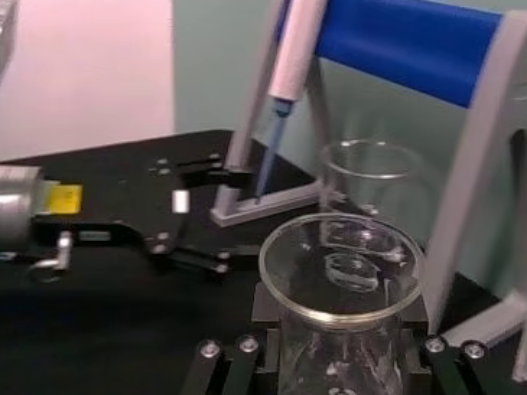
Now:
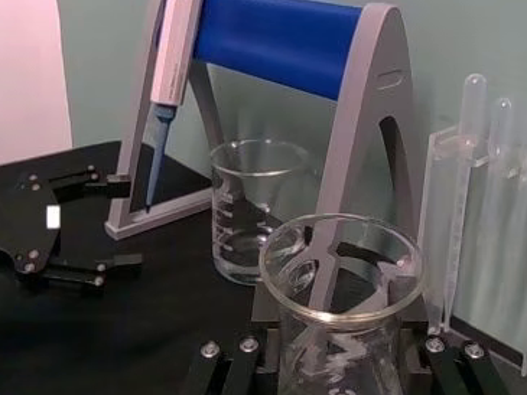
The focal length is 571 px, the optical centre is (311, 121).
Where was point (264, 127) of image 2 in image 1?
[375, 129]
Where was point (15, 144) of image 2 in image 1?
[123, 126]
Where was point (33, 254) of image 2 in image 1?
[163, 236]
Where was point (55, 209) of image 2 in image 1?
[182, 194]
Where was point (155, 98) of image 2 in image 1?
[273, 92]
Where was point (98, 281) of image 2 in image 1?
[222, 269]
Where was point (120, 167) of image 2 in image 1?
[230, 157]
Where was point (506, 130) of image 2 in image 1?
out of view
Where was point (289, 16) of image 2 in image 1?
[421, 18]
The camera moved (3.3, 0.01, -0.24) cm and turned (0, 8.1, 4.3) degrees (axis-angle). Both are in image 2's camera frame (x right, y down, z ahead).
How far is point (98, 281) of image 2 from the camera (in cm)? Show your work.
Match in image 1: (222, 269)
Lens distortion: small
With the camera's turn undone = (222, 269) rotated by (0, -8.1, -4.3) degrees = (149, 283)
Disparity in x = 149 - 98 = 51 px
Pixels from centre = 149 - 311 = -162 px
Depth = (focal length * move right - pixels from centre * move ahead) / disparity = (571 * 3.3 - (-162) * (-0.24)) / 51 = (1884.3 - 38.88) / 51 = 1845.42 / 51 = 36.2 cm
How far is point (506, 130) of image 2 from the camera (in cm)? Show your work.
Match in image 1: out of view, so can't triangulate
Depth by eye ≈ 36.8 cm
